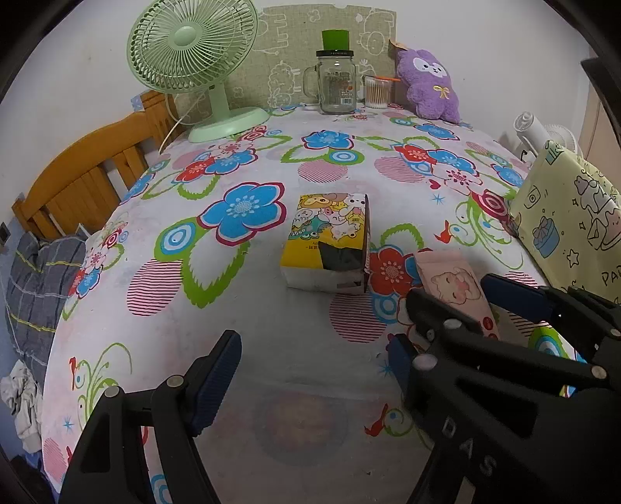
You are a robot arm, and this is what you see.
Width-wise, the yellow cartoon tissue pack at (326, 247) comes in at 48 millimeters.
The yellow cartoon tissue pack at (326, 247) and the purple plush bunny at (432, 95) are 489 millimeters apart.
